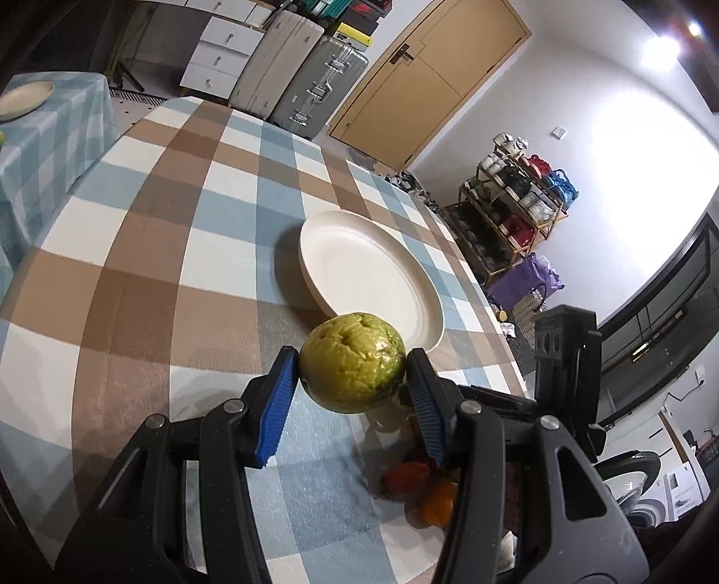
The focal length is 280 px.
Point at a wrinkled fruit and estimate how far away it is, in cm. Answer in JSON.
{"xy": [408, 477], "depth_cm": 16.0}
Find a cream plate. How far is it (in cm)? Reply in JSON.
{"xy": [355, 268], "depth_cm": 31.7}
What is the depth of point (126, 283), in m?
0.148
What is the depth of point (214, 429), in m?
0.063
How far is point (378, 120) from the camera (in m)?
2.172
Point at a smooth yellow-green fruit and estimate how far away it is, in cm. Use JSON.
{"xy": [353, 357], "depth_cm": 10.5}
